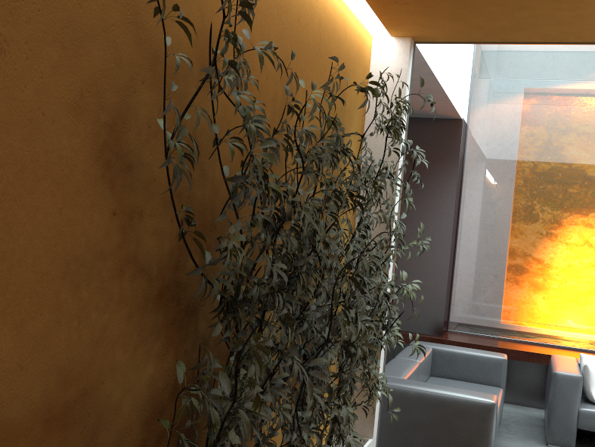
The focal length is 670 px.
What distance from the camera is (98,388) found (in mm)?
1885

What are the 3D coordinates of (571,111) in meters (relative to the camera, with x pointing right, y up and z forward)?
(3.02, 1.23, 7.36)

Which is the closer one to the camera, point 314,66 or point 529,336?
point 314,66

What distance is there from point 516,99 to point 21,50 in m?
6.88

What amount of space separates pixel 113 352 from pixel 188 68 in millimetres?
931

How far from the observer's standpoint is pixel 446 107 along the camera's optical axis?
6.66m

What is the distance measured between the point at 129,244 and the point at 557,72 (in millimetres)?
6651

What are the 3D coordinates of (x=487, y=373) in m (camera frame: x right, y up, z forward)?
(1.77, -1.39, 6.20)

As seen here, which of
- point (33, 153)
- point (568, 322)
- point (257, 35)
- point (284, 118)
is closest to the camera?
point (33, 153)

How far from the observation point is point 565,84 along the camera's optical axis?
24.2ft

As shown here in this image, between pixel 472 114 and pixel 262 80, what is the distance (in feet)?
17.9

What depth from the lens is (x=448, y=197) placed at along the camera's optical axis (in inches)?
288

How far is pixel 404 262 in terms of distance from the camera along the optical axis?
24.5ft

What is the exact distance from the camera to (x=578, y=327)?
7300 mm

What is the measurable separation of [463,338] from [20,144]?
6533mm

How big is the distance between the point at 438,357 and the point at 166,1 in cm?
505

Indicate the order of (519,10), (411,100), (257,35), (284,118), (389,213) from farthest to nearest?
(411,100) > (389,213) > (519,10) > (284,118) > (257,35)

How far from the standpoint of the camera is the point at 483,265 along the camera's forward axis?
7.65 metres

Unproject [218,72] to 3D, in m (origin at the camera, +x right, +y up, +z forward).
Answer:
(-0.24, 0.47, 2.07)

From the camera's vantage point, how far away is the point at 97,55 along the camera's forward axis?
1.75 m

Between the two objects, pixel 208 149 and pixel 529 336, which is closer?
pixel 208 149

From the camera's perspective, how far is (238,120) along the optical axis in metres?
2.58

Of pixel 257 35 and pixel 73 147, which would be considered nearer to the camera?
pixel 73 147
